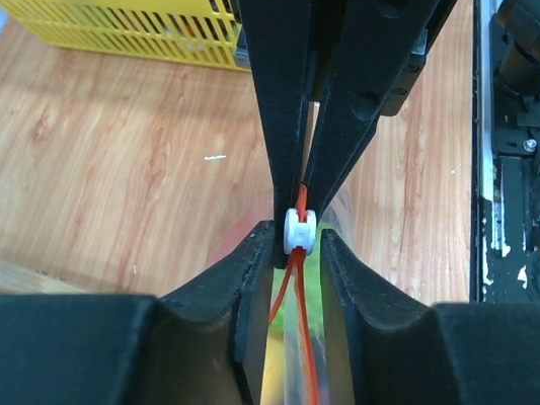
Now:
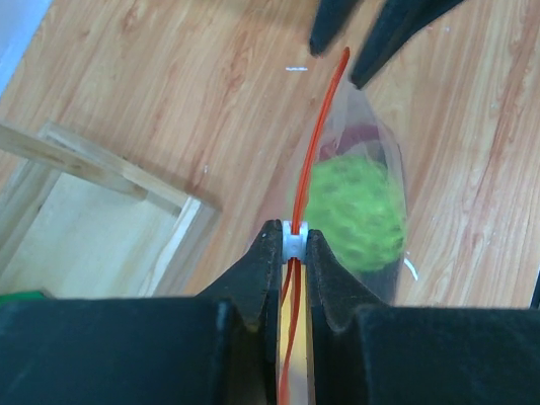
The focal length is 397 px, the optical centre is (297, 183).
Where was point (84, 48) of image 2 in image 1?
out of view
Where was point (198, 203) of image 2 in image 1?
hidden
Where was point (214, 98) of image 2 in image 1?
[136, 196]
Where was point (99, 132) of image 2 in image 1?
[13, 248]
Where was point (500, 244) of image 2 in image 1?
[430, 294]
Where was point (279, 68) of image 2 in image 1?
[197, 158]
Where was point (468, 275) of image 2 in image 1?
hidden
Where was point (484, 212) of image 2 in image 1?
[410, 265]
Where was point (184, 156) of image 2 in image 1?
[111, 259]
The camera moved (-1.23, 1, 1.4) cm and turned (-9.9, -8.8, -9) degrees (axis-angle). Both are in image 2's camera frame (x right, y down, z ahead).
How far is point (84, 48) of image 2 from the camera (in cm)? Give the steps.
Same point in image 1: out of view, so can't triangulate
Estimated depth ≈ 54.5 cm
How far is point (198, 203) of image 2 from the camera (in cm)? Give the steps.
Same point in image 1: hidden, so can't triangulate
Estimated depth ≈ 38.7 cm
